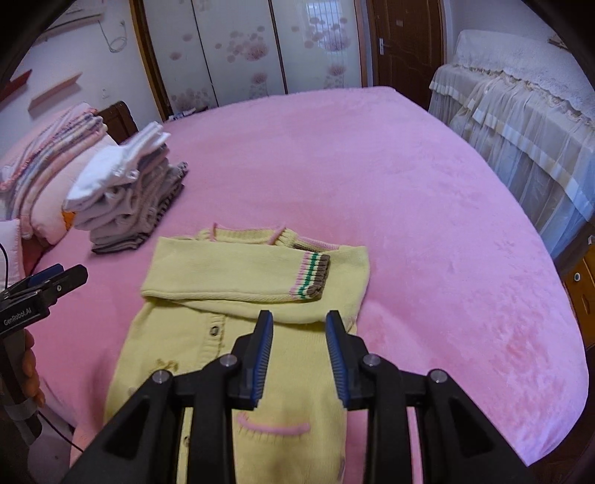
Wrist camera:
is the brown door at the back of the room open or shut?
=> it's shut
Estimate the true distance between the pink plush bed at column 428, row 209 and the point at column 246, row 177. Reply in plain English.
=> That's roughly 38.3 centimetres.
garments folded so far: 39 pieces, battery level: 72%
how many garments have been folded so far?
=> 39 pieces
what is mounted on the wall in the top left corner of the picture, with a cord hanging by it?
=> it looks like an air conditioner.
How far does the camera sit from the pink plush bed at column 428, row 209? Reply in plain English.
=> Depth: 33.6 centimetres.
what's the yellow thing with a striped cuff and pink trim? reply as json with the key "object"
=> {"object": "cardigan"}
